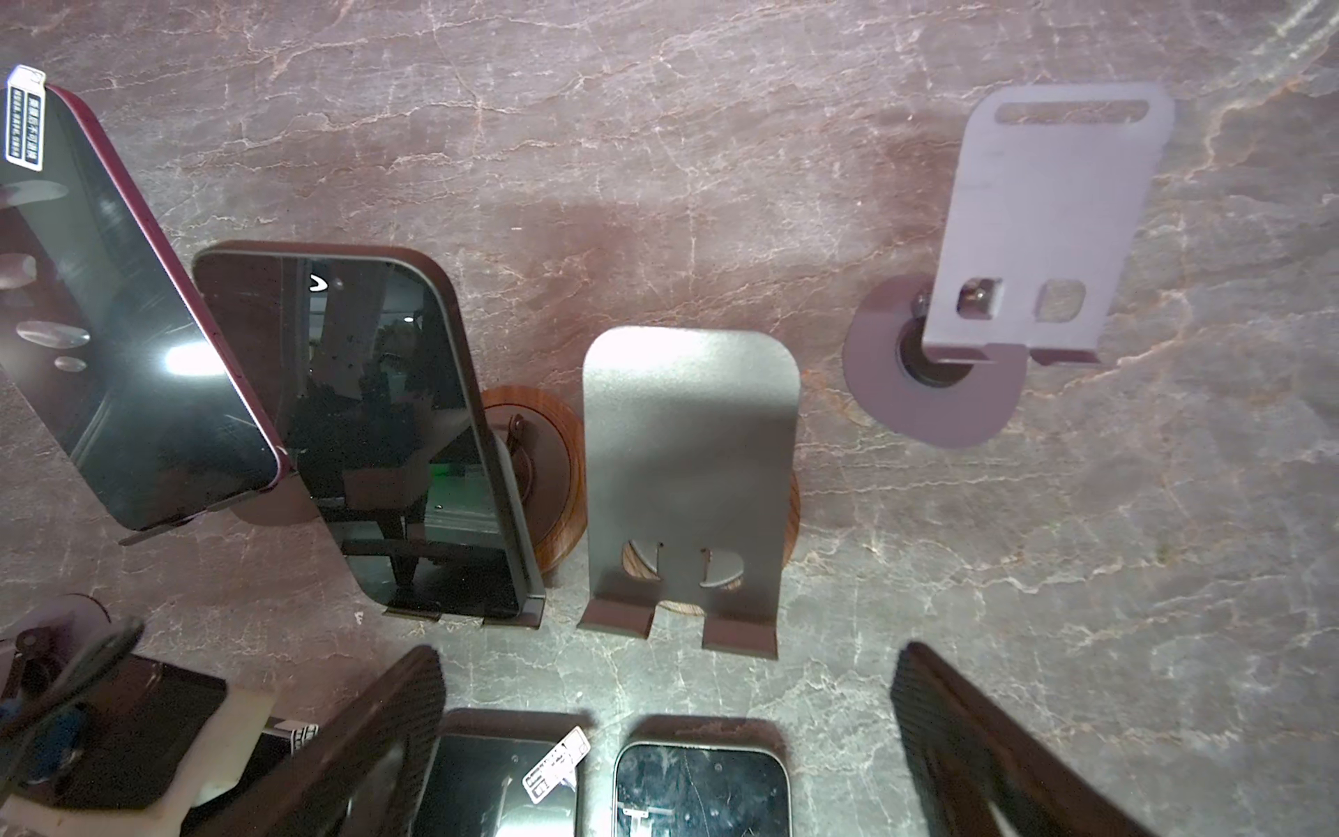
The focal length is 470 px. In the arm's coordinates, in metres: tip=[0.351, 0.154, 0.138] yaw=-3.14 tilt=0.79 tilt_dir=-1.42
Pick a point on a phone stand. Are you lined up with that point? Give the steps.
Phone stand: pixel (690, 396)
Spot straight below the gripper: (697, 617)
Gap right in the picture: about 0.006 m
Gap up in the picture: about 0.066 m
Picture right, in the arm's axes = (cos(yaw), sin(yaw)) = (cos(-3.14), sin(-3.14)) = (-1.000, -0.002)
Picture up, in the arm's axes = (-sin(yaw), cos(yaw)) = (0.002, -1.000)
Move = gap right * picture right + gap up * picture up = 0.006 * (-1.000, -0.002) + 0.066 * (0.002, -1.000) = (-0.006, -0.066) m
Goal = tip + move = (0.351, 0.154) + (-0.006, -0.066) = (0.345, 0.088) m
Distance to move = sqrt((-0.006)^2 + (-0.066)^2) = 0.066 m
Lined up (within 0.02 m)? 0.066 >= 0.02, so no
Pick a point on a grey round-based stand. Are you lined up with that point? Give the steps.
Grey round-based stand: pixel (936, 405)
Spot straight below the gripper: (697, 617)
Gap right in the picture: about 0.118 m
Gap up in the picture: about 0.089 m
Picture right, in the arm's axes = (cos(yaw), sin(yaw)) = (cos(-3.14), sin(-3.14)) = (-1.000, -0.002)
Picture up, in the arm's axes = (-sin(yaw), cos(yaw)) = (0.002, -1.000)
Move = gap right * picture right + gap up * picture up = 0.118 * (-1.000, -0.002) + 0.089 * (0.002, -1.000) = (-0.118, -0.089) m
Goal = tip + move = (0.351, 0.154) + (-0.118, -0.089) = (0.233, 0.065) m
Distance to move = sqrt((-0.118)^2 + (-0.089)^2) = 0.148 m
Lined up (within 0.02 m)? 0.148 >= 0.02, so no
